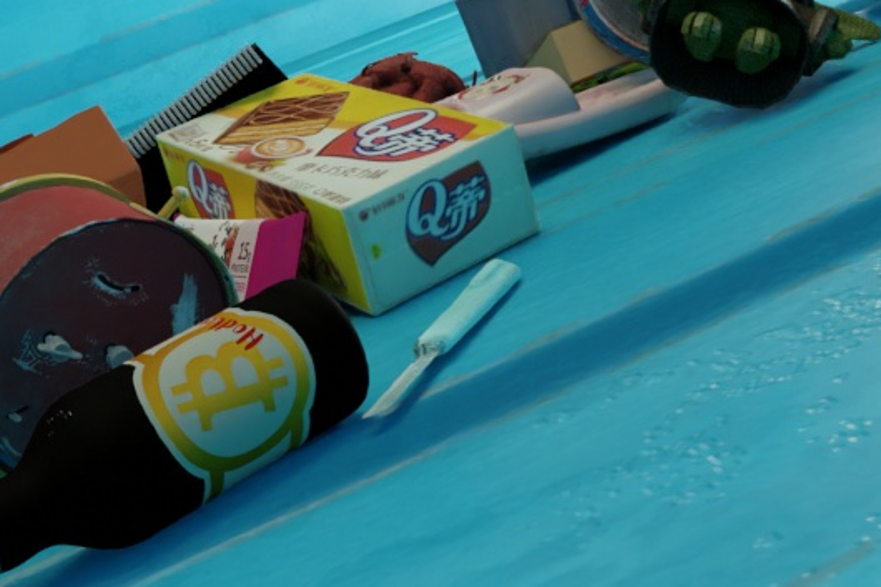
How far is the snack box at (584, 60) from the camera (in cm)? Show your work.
Endpoints: (527, 62), (642, 66)
True size ≈ 8.3 cm
Size in pixels = √((642 - 527)² + (66 - 62)²) = 115 px
Focal length ≈ 1530 px
Depth = focal length · true size / size in pixels = 1530 · 8.3 / 115 = 110.4 cm
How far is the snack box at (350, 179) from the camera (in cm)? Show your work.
Endpoints: (171, 184), (532, 187)
True size ≈ 20.0 cm
Size in pixels = √((532 - 171)² + (187 - 184)²) = 361 px
Depth = focal length · true size / size in pixels = 1530 · 20.0 / 361 = 84.8 cm
